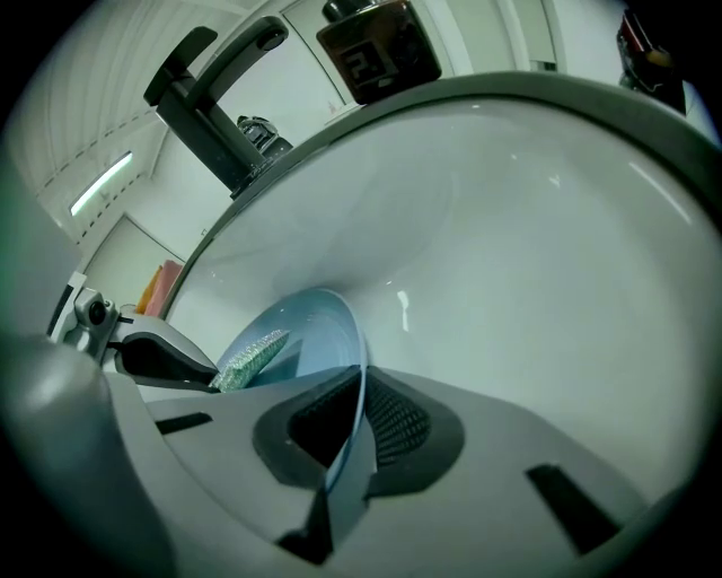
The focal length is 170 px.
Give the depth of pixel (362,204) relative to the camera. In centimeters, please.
about 12.2 centimeters
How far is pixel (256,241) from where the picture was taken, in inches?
about 6.6 inches
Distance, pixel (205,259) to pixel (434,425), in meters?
about 0.324 meters
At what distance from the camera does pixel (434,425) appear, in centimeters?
about 5.0 centimeters
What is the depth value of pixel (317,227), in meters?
about 0.144 meters
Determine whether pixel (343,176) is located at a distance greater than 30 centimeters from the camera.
no
